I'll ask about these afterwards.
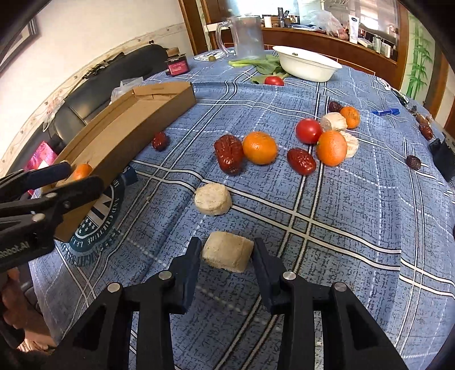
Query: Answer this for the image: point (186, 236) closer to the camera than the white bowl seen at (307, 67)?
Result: Yes
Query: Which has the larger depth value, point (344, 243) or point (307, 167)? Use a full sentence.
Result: Seen from the camera, of point (344, 243) and point (307, 167) the further one is point (307, 167).
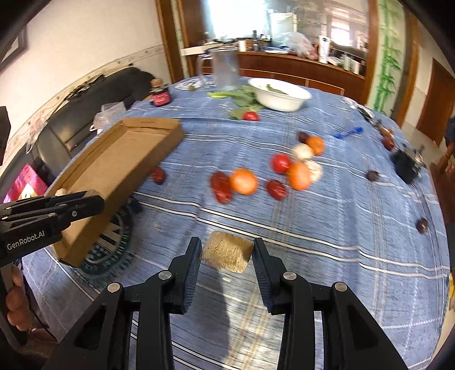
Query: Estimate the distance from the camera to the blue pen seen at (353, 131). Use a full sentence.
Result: In camera coordinates, the blue pen seen at (353, 131) has a depth of 304 millimetres.
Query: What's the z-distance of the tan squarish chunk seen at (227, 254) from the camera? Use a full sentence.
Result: Along the camera's viewing axis, the tan squarish chunk seen at (227, 254) is 100 millimetres out.
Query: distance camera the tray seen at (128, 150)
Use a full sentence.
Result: From where the picture was taken, the tray seen at (128, 150) is about 318 millimetres away.
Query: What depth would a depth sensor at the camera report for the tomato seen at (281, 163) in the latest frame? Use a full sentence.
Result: From the lens, the tomato seen at (281, 163) in the latest frame is about 226 millimetres away.
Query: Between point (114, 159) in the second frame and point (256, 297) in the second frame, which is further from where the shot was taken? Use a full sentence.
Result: From the camera's viewpoint, the farther of point (256, 297) in the second frame and point (114, 159) in the second frame is point (114, 159) in the second frame.
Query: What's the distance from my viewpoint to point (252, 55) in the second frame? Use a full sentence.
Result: The distance between the lens and point (252, 55) in the second frame is 740 millimetres.
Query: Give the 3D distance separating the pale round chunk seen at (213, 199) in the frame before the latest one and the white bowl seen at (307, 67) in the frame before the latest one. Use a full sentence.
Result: The straight-line distance between the pale round chunk seen at (213, 199) in the frame before the latest one and the white bowl seen at (307, 67) in the frame before the latest one is 309 millimetres.
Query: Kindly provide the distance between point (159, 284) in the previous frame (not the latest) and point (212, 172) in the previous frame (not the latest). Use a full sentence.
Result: A string stretched from point (159, 284) in the previous frame (not the latest) to point (212, 172) in the previous frame (not the latest) would measure 125 millimetres.
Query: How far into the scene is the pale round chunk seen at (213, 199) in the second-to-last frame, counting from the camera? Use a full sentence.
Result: Seen from the camera, the pale round chunk seen at (213, 199) in the second-to-last frame lies at a depth of 137 millimetres.
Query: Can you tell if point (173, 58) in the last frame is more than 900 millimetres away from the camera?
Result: Yes
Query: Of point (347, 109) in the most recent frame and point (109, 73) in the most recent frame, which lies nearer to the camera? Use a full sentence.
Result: Of point (109, 73) in the most recent frame and point (347, 109) in the most recent frame, the one nearer the lens is point (347, 109) in the most recent frame.
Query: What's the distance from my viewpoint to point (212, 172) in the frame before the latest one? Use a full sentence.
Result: The z-distance from the camera to point (212, 172) in the frame before the latest one is 174 millimetres.
